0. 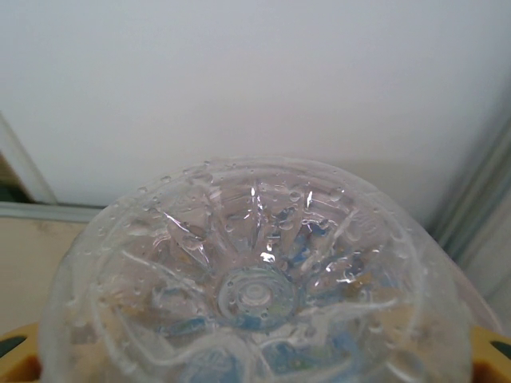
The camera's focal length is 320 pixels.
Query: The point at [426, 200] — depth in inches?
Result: 25.8 inches.
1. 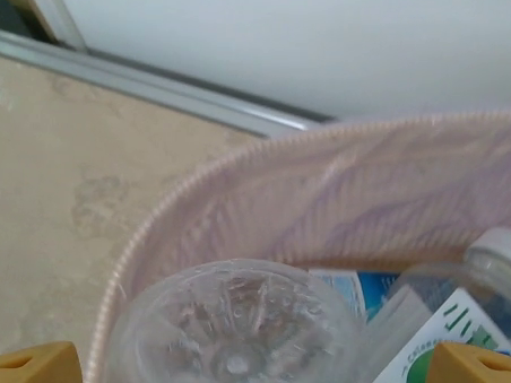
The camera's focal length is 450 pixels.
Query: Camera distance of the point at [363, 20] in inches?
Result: 18.6 inches.
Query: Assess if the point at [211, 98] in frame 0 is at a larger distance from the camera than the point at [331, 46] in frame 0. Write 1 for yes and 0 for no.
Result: 1
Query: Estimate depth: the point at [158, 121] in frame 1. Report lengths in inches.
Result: 22.6 inches.
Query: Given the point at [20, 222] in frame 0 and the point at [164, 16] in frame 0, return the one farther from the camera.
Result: The point at [20, 222] in frame 0.
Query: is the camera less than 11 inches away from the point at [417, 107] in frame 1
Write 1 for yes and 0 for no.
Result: 0
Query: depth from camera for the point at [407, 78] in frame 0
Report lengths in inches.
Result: 19.2 inches.
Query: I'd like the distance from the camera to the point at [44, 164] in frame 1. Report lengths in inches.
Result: 21.9 inches.
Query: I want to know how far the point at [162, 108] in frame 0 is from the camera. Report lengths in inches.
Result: 23.0 inches.
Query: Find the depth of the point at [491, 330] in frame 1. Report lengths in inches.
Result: 8.0 inches.
